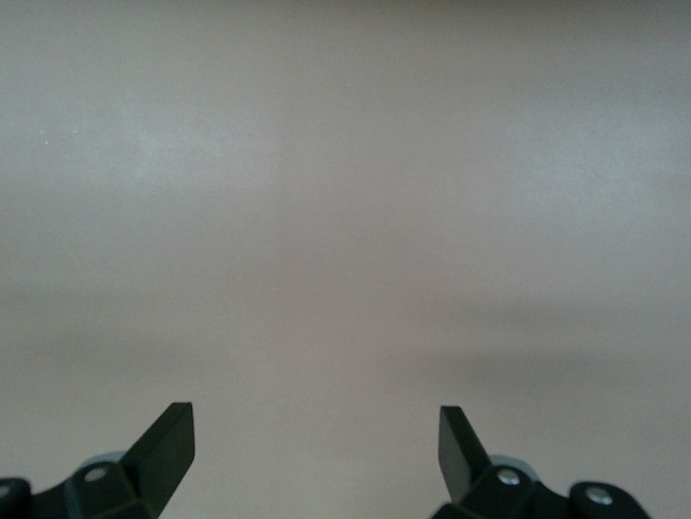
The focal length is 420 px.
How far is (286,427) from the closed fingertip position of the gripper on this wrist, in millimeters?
439

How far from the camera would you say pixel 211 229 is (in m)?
0.53

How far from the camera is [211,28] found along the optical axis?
0.50 metres

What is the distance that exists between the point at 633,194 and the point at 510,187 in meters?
0.16

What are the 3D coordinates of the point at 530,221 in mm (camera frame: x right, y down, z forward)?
(232, -51, 528)

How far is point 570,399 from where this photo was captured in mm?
557

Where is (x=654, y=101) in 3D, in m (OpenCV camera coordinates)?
(0.378, -0.197, 0.510)

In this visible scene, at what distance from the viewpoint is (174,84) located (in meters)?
0.51

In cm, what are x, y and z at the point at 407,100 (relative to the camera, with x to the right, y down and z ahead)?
(7.3, -19.7, 51.1)

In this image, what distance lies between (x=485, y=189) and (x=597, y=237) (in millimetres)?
158

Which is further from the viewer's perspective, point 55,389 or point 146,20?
point 55,389

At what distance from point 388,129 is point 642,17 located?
1.087 feet

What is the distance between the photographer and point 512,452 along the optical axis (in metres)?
0.57

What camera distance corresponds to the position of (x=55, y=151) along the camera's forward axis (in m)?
0.52

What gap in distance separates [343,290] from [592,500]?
1.479 feet

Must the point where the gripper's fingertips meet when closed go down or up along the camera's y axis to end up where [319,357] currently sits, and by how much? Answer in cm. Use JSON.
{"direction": "down", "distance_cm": 6.7}

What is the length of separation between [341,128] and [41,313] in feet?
1.51

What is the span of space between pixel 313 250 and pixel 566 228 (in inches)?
12.72

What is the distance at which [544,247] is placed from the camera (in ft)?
1.75

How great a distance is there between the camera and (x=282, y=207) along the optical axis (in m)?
0.53

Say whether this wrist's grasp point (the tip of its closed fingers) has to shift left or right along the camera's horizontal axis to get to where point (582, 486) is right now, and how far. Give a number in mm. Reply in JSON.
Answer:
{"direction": "right", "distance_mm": 67}

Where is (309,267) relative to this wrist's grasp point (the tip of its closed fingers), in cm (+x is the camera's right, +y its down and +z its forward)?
(-3.9, -5.1, 37.3)

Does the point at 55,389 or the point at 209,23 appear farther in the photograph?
the point at 55,389

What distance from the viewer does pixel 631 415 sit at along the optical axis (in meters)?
0.56

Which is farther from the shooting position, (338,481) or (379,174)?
(338,481)
